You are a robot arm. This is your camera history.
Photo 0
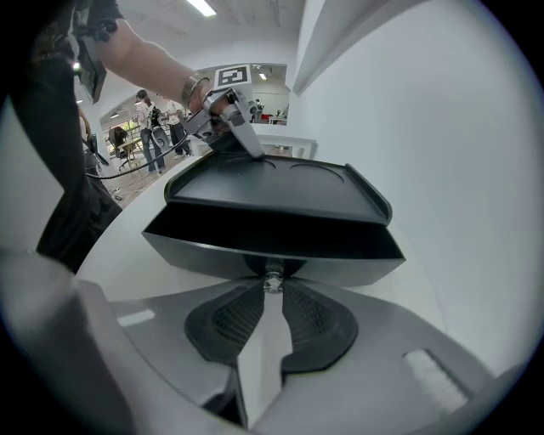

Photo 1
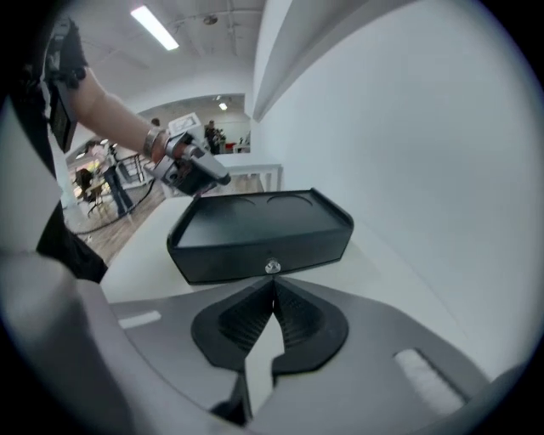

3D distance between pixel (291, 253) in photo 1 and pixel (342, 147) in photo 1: 36 centimetres.
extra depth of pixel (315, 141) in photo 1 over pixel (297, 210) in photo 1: 27 centimetres.
